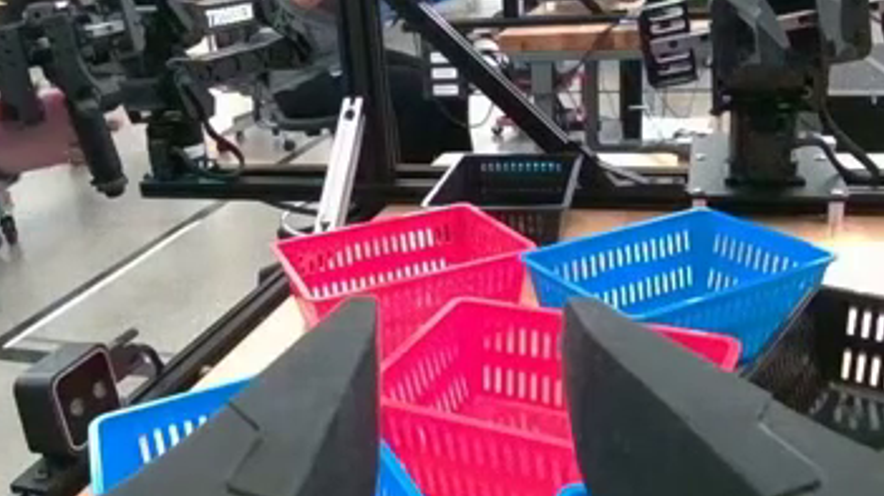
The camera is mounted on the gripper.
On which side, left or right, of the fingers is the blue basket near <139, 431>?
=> left
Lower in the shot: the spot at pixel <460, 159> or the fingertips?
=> the fingertips
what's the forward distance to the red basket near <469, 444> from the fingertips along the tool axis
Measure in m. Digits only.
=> 0.214
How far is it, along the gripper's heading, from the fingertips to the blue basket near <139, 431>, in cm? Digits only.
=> 21.6
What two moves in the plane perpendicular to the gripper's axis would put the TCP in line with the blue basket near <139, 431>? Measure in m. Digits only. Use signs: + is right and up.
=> [-0.134, -0.173]
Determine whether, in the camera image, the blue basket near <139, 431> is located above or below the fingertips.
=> below
